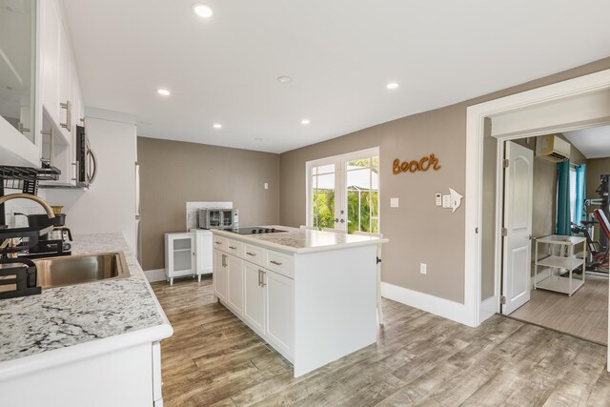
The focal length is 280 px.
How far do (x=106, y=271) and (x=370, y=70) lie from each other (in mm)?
2445

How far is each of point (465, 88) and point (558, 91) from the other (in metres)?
0.69

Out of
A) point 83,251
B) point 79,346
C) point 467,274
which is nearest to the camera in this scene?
point 79,346

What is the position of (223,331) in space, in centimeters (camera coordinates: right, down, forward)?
(-80, 125, 277)

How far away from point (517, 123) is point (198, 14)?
2.99 metres

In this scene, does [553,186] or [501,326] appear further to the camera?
[553,186]

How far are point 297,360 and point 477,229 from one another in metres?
2.19

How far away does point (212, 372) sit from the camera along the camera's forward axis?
2105 mm

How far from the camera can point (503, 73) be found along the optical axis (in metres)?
2.38

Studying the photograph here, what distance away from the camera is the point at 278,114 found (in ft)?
11.5

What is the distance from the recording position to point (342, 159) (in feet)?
15.3

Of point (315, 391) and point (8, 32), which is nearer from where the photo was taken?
point (8, 32)

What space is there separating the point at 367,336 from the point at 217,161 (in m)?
4.07

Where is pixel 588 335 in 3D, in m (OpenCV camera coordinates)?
(2.67, 1.25, 2.65)

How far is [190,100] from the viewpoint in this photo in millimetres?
3014

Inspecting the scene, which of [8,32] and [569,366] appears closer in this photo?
[8,32]

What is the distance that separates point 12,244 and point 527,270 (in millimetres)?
4825

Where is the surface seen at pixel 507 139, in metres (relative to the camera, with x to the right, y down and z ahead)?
(2.19, -0.69, 3.05)

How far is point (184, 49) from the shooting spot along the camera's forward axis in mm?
2014

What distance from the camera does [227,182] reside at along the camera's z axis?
541 cm

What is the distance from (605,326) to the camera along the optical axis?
288 cm

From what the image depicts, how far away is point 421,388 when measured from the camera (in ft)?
6.31

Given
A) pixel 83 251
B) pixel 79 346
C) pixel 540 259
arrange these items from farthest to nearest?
pixel 540 259
pixel 83 251
pixel 79 346
